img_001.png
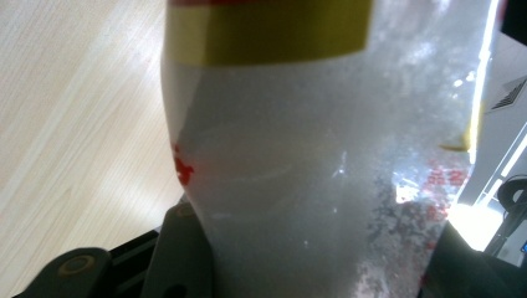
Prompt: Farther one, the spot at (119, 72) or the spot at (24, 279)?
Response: My answer is the spot at (24, 279).

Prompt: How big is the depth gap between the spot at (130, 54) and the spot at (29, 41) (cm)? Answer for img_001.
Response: Roughly 8cm farther from the camera.

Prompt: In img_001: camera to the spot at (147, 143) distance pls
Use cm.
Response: The camera is 37cm from the spot at (147, 143).

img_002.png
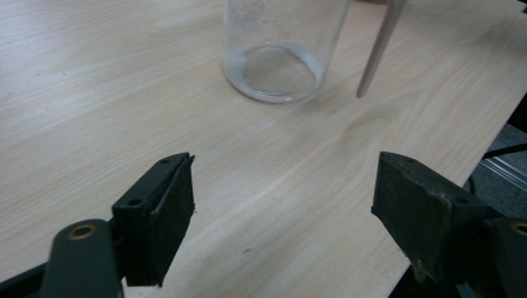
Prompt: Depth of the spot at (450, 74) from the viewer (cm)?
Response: Depth: 24cm.

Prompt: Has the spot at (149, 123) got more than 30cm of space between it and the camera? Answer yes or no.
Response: no

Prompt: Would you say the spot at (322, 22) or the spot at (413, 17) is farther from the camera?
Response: The spot at (413, 17), by depth.

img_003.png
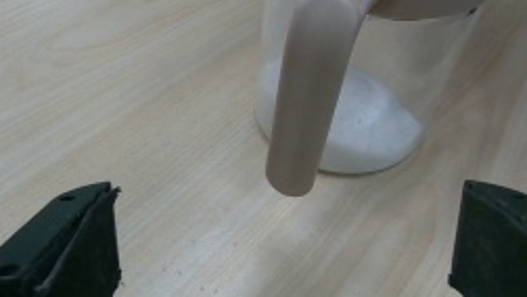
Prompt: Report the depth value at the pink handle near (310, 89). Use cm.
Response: I'd say 13cm.

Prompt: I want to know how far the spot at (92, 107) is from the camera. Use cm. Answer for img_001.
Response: Estimated at 24cm.

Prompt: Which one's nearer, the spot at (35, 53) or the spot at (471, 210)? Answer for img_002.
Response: That would be the spot at (471, 210).

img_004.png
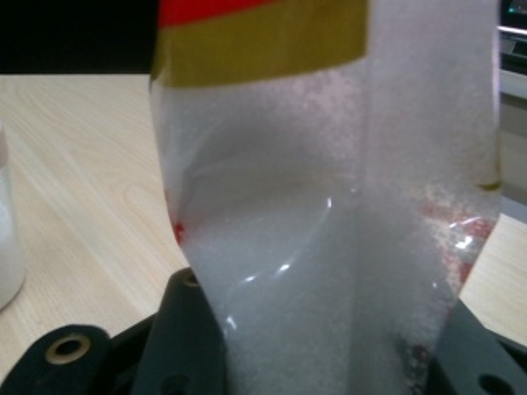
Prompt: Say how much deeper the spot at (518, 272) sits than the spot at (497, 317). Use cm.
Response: Roughly 6cm farther from the camera.

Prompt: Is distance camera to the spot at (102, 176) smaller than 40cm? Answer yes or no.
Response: yes

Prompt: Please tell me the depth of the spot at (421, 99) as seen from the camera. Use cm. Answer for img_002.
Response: Around 22cm.

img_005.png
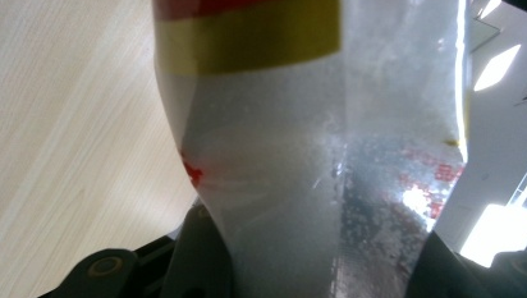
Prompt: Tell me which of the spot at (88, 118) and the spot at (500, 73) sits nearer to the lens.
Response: The spot at (88, 118) is nearer.

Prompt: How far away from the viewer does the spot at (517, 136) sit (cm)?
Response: 177cm or so.

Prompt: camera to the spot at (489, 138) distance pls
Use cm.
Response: It's roughly 181cm from the lens.

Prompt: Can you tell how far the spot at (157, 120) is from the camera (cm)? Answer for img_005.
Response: The camera is 33cm from the spot at (157, 120).

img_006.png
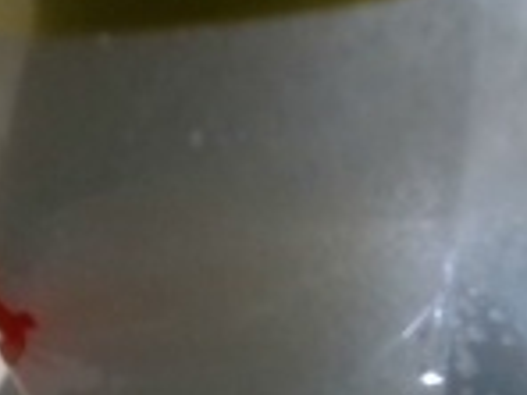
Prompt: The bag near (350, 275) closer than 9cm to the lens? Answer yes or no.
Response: yes

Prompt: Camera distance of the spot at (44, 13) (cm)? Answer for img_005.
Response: 16cm or so.

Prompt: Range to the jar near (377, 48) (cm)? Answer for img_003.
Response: Around 15cm.

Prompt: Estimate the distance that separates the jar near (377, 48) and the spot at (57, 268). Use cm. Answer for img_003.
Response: Best guess: 12cm.

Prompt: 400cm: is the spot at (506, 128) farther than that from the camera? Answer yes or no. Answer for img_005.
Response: no

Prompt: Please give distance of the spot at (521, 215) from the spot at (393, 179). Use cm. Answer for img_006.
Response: They're about 1cm apart.

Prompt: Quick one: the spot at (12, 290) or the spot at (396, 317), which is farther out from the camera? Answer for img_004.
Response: The spot at (12, 290) is further.

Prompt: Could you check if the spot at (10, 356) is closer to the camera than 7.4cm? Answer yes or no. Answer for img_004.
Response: no

